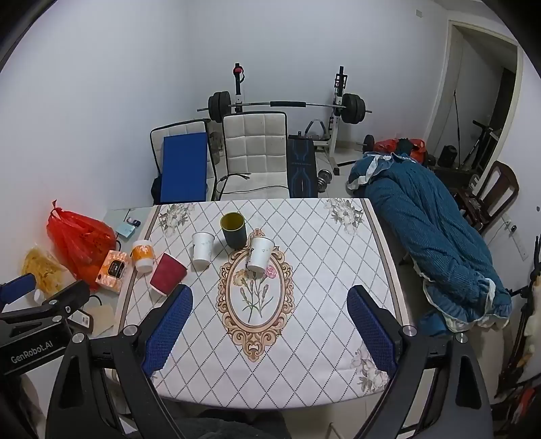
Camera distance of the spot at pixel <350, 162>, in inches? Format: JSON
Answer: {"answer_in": 86.3}
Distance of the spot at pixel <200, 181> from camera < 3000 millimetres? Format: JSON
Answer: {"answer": true}
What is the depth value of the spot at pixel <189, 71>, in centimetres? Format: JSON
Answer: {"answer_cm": 146.2}
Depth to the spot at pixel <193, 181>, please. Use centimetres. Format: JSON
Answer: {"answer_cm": 114.1}
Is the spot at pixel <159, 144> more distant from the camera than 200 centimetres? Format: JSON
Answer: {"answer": false}
